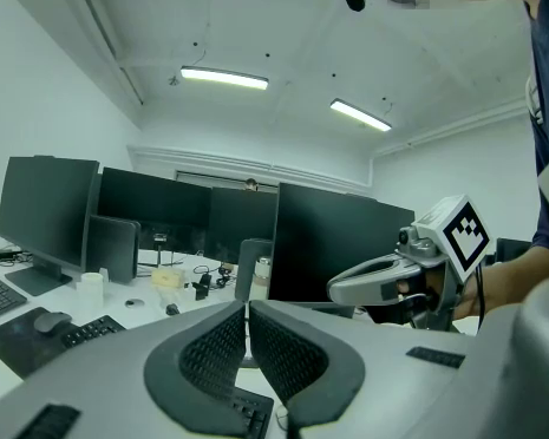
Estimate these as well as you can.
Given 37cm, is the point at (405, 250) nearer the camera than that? Yep.
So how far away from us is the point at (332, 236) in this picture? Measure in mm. I'd estimate 487mm.
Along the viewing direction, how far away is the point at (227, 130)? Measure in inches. That's 124.3in.
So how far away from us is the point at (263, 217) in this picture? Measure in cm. Depth: 83.8cm.
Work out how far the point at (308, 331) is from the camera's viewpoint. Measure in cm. Estimated at 7.2cm.
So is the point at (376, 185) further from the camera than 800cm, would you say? Nope.
